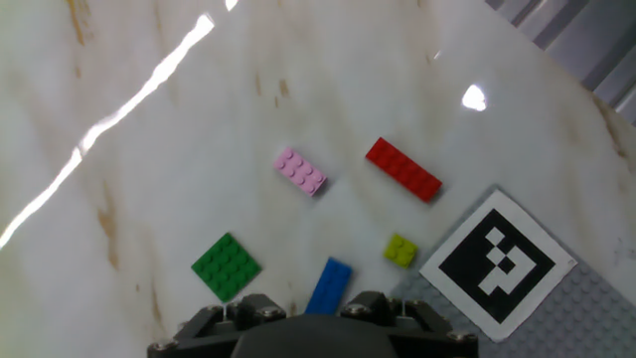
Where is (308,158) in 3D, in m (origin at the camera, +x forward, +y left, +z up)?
(0.290, 0.008, 0.011)

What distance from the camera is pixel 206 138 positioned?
294mm

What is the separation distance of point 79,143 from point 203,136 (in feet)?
0.269

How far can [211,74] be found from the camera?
296 millimetres

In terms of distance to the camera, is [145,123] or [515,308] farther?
[145,123]

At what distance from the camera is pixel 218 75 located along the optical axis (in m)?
0.296

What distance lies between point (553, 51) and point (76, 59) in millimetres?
312

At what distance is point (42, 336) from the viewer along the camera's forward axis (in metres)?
0.292

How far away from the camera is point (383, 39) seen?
0.292 meters

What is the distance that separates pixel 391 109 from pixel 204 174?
0.422ft

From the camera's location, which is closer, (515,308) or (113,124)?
(515,308)

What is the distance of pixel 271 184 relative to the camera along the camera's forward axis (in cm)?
29.1

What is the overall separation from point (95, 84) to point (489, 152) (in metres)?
0.261

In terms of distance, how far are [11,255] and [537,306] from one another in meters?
0.337

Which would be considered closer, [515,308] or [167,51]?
[515,308]

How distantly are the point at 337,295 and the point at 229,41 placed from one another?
17.9cm

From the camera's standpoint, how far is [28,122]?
0.300m

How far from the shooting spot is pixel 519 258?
0.277 metres

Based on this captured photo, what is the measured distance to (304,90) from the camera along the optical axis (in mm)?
293

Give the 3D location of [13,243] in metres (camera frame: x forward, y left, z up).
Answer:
(0.296, 0.203, -0.045)

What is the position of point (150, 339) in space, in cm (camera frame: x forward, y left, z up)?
(28.9, 10.9, -10.6)
